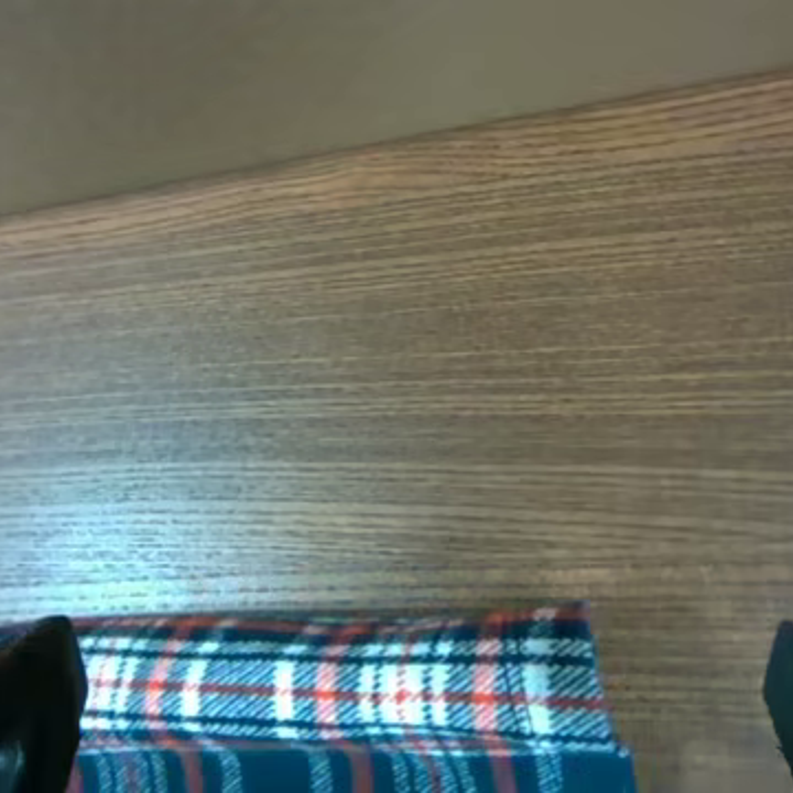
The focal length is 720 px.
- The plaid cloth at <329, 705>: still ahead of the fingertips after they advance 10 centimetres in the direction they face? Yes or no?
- No.
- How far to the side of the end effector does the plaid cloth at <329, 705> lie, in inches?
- Left 1.1 inches.
